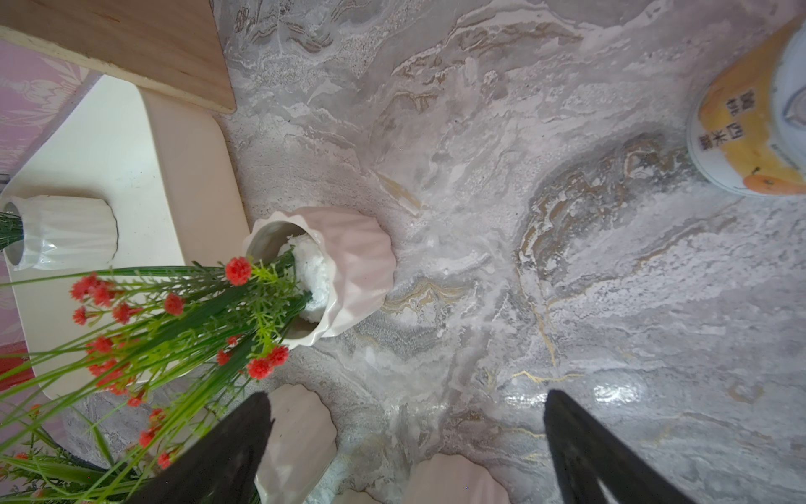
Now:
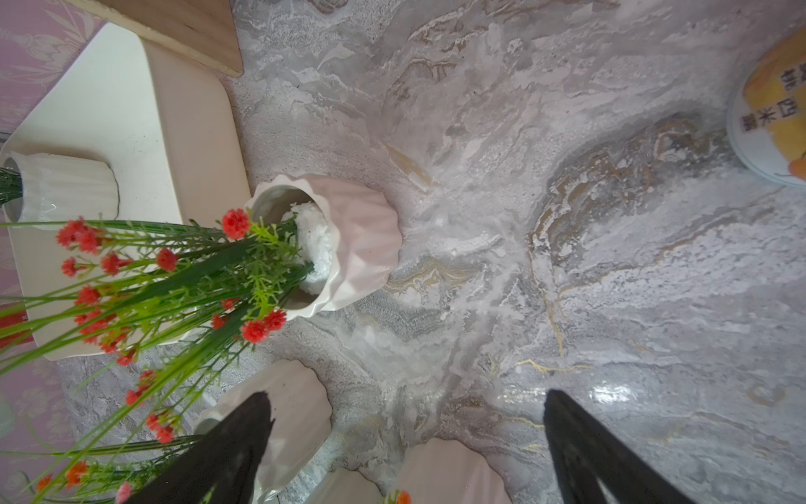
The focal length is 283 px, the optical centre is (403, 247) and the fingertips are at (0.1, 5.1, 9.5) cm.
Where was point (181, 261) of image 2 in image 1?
[186, 303]
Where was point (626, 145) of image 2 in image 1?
[599, 165]
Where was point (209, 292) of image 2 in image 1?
[214, 330]
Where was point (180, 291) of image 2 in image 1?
[187, 333]
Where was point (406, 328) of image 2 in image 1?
[405, 347]
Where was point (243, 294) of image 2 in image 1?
[246, 330]
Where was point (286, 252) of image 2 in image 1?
[285, 288]
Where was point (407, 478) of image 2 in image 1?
[414, 495]
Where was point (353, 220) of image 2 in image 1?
[347, 250]
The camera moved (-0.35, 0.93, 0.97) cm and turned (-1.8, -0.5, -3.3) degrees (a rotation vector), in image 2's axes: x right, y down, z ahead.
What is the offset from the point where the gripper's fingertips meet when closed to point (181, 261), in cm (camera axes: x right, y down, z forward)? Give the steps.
In image 1: (186, 303)
Lens distortion: small, but non-square pixels can throw off triangulation
Depth by eye: about 13.0 cm
Right of the camera = (x - centre x) * depth / focal length = (181 - 403) * 13.0 / 283 = -10.2 cm
Down from the camera = (y - centre y) * depth / focal length = (261 - 247) * 13.0 / 283 = 0.6 cm
From the fingertips = (right, down, depth) - fingertips = (-10.2, 0.6, 13.0) - (0.1, 5.1, 9.5) = (-10.3, -4.5, 3.5) cm
If I closed now, would that point be between the fingertips? no
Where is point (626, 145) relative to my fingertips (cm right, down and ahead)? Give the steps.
In image 1: (599, 165)
Lens distortion: small
Without the rotation = (599, 165) rotated by (1.8, 0.5, 3.3) degrees = (609, 166)
Disparity in y = 166 - 145 = 21 px
Pixels from centre = 166 - 247 = -81 px
Depth = (focal length * move down - pixels from centre * move ahead) / disparity = (283 * 0.93 - (-81) * 0.97) / 21 = (263.19 - (-78.57)) / 21 = 341.76 / 21 = 16.3 cm
Right of the camera: about 12.9 cm
Down from the camera: about -5.5 cm
From the fingertips = (right, down, depth) - fingertips = (12.9, -5.5, 16.3) - (0.1, 5.1, 9.5) = (12.8, -10.6, 6.8) cm
If I closed now, would that point be between the fingertips? no
